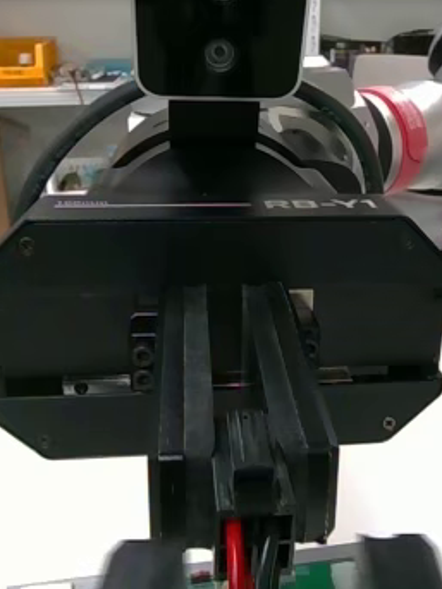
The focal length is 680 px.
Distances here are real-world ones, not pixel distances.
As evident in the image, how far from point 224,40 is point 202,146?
43 millimetres

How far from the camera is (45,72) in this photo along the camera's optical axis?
2.543 m

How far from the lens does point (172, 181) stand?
0.620 feet

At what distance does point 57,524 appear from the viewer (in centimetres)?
61.8

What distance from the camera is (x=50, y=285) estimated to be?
0.167m

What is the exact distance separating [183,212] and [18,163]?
9.362ft

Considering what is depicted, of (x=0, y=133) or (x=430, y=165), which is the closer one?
(x=430, y=165)

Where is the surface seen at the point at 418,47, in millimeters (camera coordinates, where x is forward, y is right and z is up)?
(2852, 871, 1097)

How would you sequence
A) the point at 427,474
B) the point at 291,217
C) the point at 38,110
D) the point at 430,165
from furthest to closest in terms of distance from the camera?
the point at 38,110 → the point at 427,474 → the point at 430,165 → the point at 291,217

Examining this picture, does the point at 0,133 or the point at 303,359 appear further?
the point at 0,133

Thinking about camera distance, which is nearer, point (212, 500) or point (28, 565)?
point (212, 500)

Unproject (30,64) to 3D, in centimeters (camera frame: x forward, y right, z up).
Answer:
(263.7, -73.5, 89.4)

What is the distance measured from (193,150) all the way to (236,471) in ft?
0.381

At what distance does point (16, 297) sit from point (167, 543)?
0.080m

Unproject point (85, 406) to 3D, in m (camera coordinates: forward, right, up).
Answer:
(0.177, -0.034, -0.028)

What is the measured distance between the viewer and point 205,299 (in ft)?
0.534

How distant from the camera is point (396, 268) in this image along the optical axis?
0.165 m

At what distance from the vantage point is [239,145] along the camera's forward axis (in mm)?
203

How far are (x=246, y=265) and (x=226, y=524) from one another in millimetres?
72

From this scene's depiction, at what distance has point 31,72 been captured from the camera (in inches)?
98.69

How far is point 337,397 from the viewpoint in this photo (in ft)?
0.577

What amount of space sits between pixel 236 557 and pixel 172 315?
0.062m

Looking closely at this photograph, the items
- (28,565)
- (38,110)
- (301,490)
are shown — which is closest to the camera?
(301,490)
